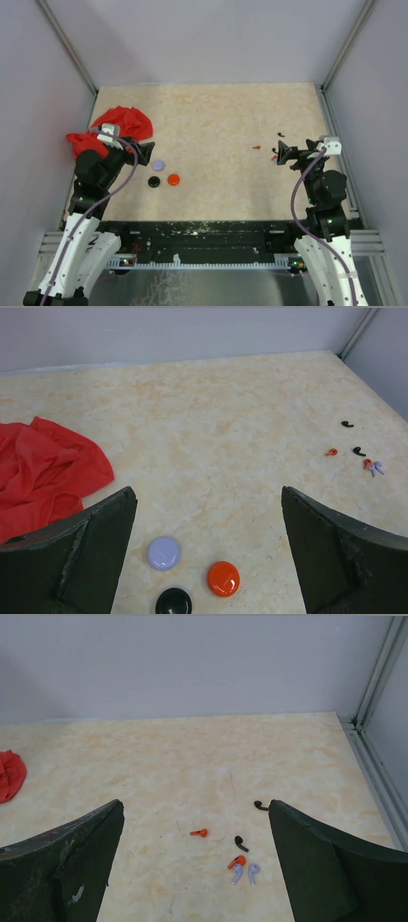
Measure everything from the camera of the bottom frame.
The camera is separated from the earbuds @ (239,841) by 437 mm.
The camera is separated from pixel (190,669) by 642 mm.
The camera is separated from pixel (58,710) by 789 mm.
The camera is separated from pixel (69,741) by 727 mm.
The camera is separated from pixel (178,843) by 457 mm.
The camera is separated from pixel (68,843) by 88 mm.
